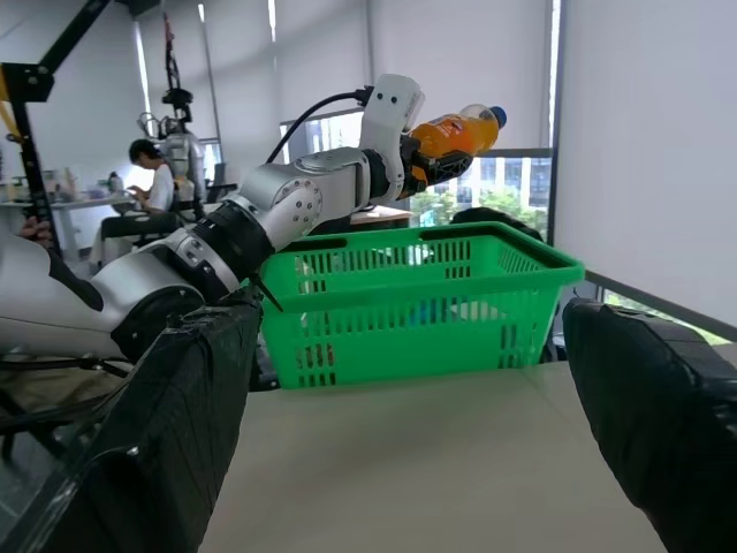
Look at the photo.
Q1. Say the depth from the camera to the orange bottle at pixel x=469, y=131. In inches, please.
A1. Approximately 18.1 in.

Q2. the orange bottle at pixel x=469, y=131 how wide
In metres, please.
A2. Approximately 0.044 m.

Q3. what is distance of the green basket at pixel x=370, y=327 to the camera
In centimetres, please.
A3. 52.4 cm.

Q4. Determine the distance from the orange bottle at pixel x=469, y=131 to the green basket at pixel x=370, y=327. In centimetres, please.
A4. Somewhere around 23.7 cm.

